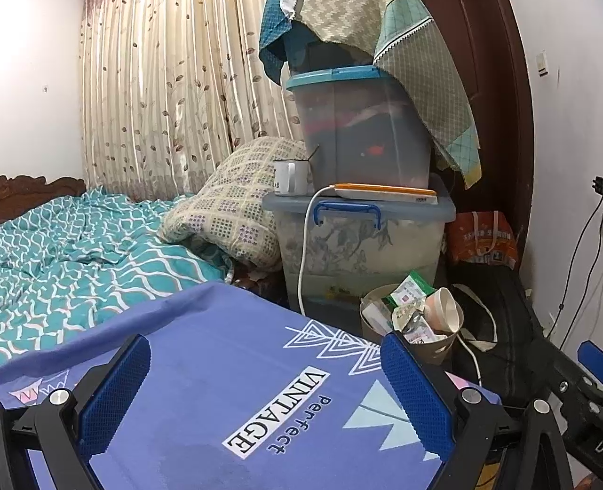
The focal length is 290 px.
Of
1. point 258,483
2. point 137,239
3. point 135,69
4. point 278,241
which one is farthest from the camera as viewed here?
point 135,69

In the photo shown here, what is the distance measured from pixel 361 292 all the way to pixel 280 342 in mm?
306

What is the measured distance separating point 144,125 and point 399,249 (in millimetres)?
1702

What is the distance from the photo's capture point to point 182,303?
1.834ft

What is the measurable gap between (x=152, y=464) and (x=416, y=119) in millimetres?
759

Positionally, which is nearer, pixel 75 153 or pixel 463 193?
pixel 463 193

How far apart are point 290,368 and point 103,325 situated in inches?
14.90

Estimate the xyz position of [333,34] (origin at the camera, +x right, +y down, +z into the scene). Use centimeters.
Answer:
(9.4, -51.5, 56.7)

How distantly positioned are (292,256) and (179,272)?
0.317m

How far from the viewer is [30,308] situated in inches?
22.90

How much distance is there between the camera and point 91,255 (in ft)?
3.068

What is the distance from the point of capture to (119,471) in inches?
7.75

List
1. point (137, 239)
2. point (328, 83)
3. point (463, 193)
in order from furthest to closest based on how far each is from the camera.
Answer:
point (463, 193) → point (137, 239) → point (328, 83)

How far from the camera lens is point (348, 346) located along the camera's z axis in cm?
42.0

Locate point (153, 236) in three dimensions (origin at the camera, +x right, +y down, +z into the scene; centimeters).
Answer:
(-56.0, -3.6, 99.9)

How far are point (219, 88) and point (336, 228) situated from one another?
1123 mm

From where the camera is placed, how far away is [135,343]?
92mm

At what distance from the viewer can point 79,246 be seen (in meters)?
1.013

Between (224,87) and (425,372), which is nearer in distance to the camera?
(425,372)

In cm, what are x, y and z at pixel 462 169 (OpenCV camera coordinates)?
(36.2, -16.8, 55.8)

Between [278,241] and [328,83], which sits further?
[278,241]

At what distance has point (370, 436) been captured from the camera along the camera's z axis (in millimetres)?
264

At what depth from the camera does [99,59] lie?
1.500 metres
